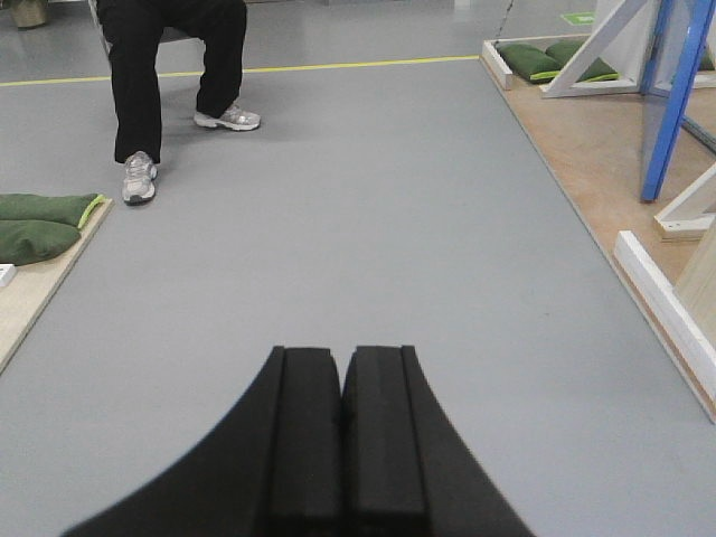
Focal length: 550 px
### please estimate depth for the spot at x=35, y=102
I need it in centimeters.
288.8cm.

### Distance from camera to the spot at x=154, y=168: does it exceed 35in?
Yes.

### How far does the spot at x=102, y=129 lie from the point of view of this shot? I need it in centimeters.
254.6cm.

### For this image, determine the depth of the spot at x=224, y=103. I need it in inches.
93.6in.

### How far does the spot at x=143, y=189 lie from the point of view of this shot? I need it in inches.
75.9in.

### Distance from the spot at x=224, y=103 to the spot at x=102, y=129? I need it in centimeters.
61.9cm.

